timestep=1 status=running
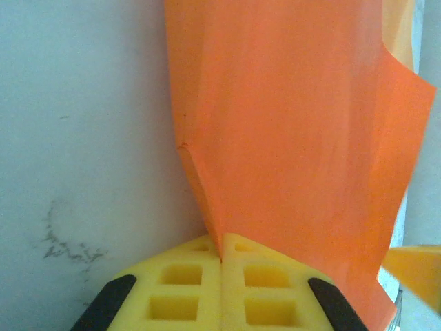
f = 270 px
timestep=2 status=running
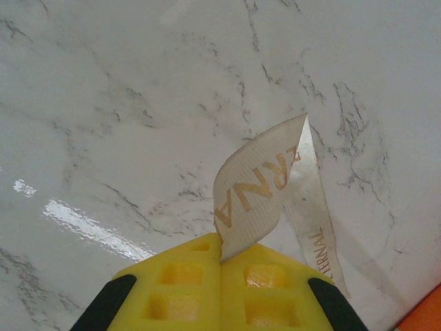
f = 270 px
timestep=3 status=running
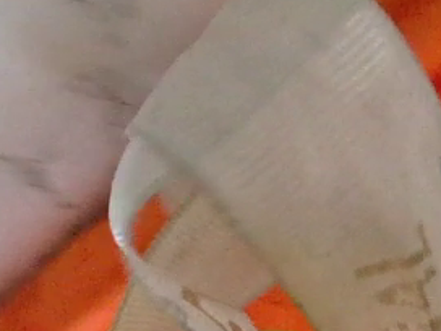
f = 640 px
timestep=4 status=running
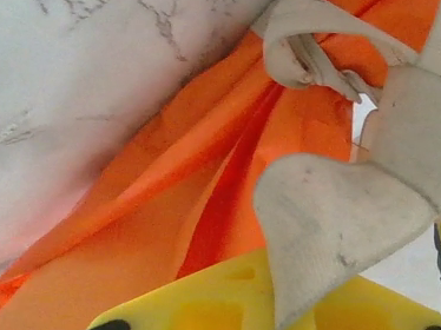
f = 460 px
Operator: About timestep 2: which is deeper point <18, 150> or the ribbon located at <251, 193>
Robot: point <18, 150>
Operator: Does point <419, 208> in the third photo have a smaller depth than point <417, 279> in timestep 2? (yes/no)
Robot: yes
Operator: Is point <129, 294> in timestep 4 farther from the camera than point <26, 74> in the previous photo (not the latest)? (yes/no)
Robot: yes
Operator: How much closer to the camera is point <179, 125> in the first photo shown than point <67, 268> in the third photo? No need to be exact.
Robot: 70 millimeters
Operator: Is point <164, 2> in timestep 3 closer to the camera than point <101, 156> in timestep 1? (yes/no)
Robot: no
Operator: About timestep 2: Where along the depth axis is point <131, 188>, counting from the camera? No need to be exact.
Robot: approx. 125 millimeters
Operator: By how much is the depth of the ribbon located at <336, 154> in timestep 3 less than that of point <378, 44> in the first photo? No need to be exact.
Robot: 144 millimeters
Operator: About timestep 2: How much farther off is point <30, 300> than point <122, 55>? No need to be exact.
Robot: approx. 28 millimeters
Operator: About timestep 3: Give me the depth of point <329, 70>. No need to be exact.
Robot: approx. 67 millimeters
